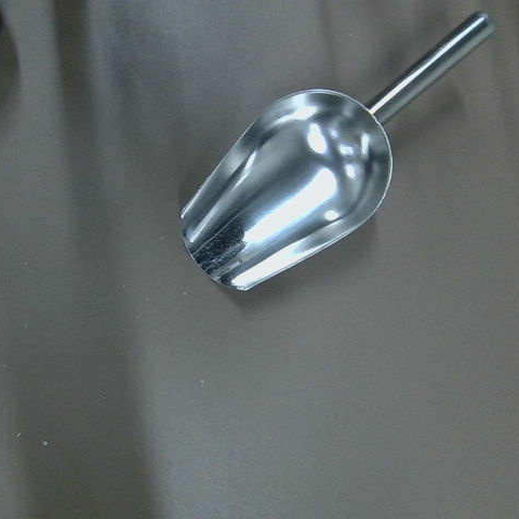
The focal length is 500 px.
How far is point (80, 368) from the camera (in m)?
0.350
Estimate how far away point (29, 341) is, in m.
0.351
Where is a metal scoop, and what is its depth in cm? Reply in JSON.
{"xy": [305, 175], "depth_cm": 33.0}
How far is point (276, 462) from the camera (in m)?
0.346
